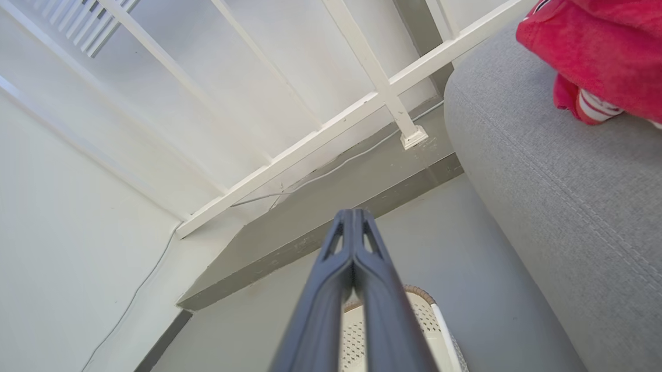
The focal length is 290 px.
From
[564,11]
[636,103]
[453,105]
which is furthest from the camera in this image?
[453,105]

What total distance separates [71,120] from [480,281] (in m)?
1.14

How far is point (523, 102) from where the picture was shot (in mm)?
285

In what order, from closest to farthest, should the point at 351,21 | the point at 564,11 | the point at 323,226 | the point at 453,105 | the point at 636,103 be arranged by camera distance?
the point at 636,103 < the point at 564,11 < the point at 453,105 < the point at 351,21 < the point at 323,226

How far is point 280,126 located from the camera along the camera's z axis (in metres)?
1.07

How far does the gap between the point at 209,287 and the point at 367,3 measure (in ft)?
3.48

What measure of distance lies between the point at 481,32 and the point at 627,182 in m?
0.62

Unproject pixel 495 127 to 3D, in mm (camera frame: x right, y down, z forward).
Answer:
(186, -67, 312)

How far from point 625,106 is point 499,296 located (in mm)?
419

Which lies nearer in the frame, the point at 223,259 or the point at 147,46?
the point at 147,46

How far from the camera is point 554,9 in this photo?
0.642 feet

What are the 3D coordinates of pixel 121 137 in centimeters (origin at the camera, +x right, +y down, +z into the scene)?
(-65.5, -15.1, 90.3)

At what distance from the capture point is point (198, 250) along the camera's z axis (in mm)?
1078

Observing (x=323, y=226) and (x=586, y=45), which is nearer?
(x=586, y=45)

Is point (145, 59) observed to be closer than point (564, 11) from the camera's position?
No

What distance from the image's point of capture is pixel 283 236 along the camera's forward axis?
3.015 feet

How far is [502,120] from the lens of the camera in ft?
0.99

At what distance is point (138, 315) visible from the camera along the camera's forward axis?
0.98 metres

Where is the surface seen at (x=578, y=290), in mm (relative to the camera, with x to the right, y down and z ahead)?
(201, 85, 213)

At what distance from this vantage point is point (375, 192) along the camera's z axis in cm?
77.9

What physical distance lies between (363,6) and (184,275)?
109.9 centimetres

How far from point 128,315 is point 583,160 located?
4.100 feet

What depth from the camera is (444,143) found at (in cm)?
73.6
